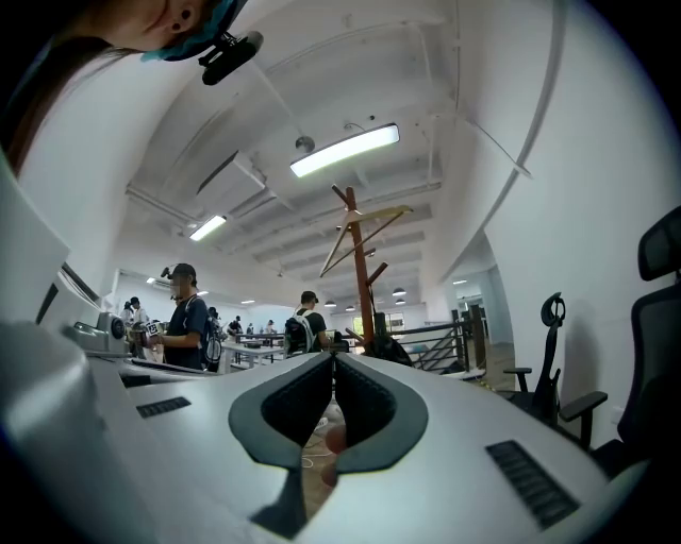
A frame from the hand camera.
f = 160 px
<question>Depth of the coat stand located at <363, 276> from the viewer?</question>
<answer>0.49 m</answer>
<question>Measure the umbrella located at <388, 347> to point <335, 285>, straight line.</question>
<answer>5.01 m</answer>
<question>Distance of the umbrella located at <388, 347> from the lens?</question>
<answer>0.36 m</answer>
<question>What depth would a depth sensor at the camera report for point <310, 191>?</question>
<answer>2.69 m</answer>
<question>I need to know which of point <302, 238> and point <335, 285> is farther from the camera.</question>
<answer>point <335, 285></answer>
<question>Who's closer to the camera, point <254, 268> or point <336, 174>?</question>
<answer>point <336, 174></answer>
